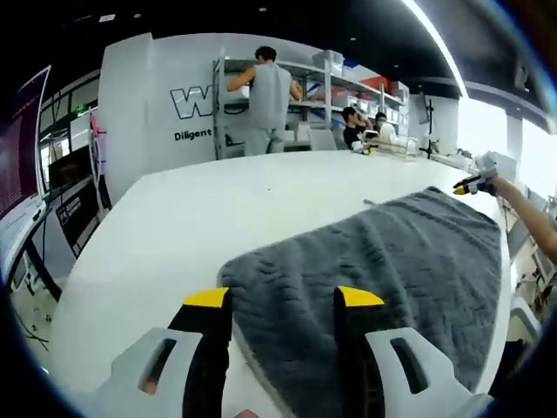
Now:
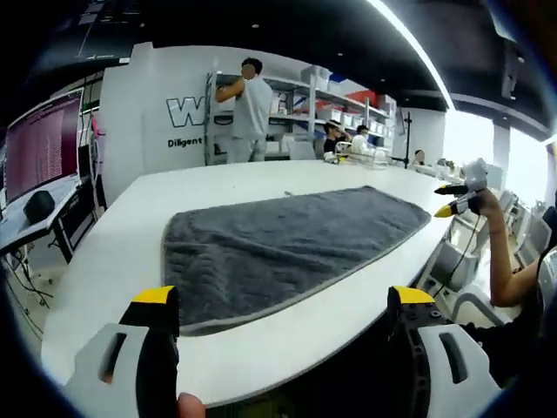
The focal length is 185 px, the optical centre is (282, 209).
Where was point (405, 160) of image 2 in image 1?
[428, 150]
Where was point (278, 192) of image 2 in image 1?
[333, 198]
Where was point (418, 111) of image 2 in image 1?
[431, 98]
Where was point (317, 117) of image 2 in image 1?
[333, 104]
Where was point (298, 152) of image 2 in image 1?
[317, 142]
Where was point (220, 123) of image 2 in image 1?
[230, 112]
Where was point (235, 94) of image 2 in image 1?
[248, 81]
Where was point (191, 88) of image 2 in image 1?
[196, 77]
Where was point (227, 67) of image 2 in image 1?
[234, 54]
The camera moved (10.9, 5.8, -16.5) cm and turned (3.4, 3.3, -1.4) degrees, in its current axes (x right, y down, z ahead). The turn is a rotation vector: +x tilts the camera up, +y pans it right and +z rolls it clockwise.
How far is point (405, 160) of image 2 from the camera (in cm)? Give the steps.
In image 1: (428, 150)
Lens distortion: too large to triangulate
Depth by eye ≈ 191.0 cm
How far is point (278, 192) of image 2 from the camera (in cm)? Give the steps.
In image 1: (333, 198)
Lens distortion: small
Without the rotation = (333, 198) rotated by (-3.4, -3.3, 1.4) degrees = (322, 210)
Shift in x = 322 − 278 = 44 px
Pixels from centre = 322 − 282 = 40 px
Depth = (focal length × move right − pixels from centre × move ahead) / shift = (185 × 10.9 − 40 × (-16.5)) / 44 = (2016.5 − (-660)) / 44 = 2676.5 / 44 = 60.8 cm
